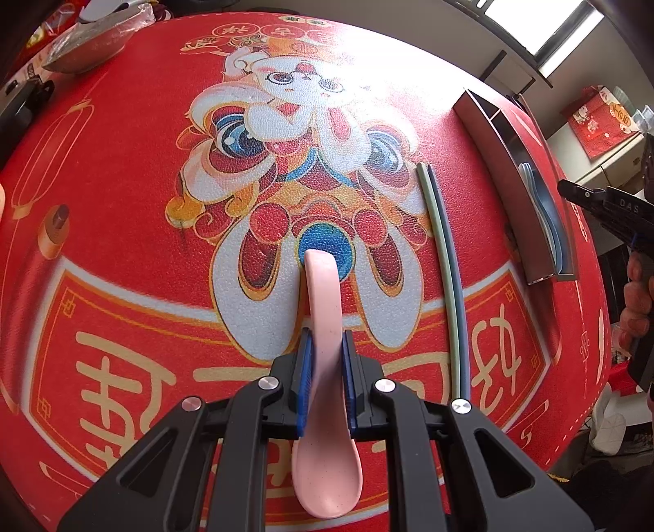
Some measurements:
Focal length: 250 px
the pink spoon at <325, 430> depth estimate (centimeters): 10.7
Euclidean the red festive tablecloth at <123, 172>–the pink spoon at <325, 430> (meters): 0.209
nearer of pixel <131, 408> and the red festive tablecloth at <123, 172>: pixel <131, 408>
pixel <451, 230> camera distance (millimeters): 185
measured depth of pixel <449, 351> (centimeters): 15.1
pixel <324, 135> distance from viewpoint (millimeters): 180
